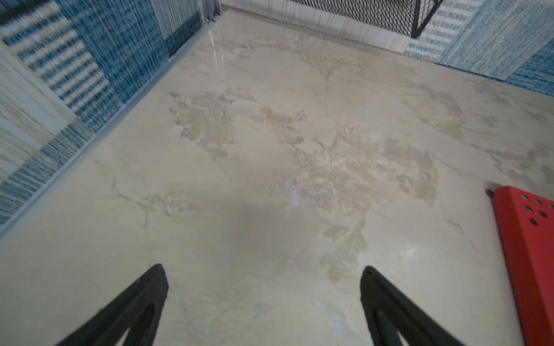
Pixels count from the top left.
dist pixel (478, 241) to pixel (366, 118) (centimetres)? Tell me briefly.
=> The straight-line distance between pixel (478, 241) and pixel (366, 118) is 19.2 cm.
What distance separates pixel (322, 67) from pixel (223, 116) (centimetres)? Use a full sentence.
=> Measured point to point, pixel (322, 67) and pixel (223, 116) are 21.3 cm apart.
What's the z-distance of pixel (478, 241) from the camera (centimetres)? Use a full sentence.
=> The distance between the camera and pixel (478, 241) comes out to 22.0 cm.
what is distance of pixel (324, 158) to the camera
Measure in centimetres. Use a full sentence.
=> From the viewpoint of this photo, pixel (324, 158) is 26.3 cm away.
Which is the more faraway one, pixel (318, 261) or pixel (322, 67)? Use a full sentence.
=> Given pixel (318, 261) and pixel (322, 67), the farther one from the lens is pixel (322, 67).
Please tell me the depth of pixel (366, 118) as seen from the camera. Measure in centimetres. Tell me briefly.
=> Pixel (366, 118) lies at roughly 30.4 cm from the camera.
What distance separates pixel (372, 204) from the camera (centimetres)? Tell me briefly.
=> Looking through the camera, pixel (372, 204) is about 23.3 cm away.
How far away from the viewer does pixel (223, 116) sit (centimetres)? Tell me briefly.
=> The z-distance from the camera to pixel (223, 116) is 28.9 cm.
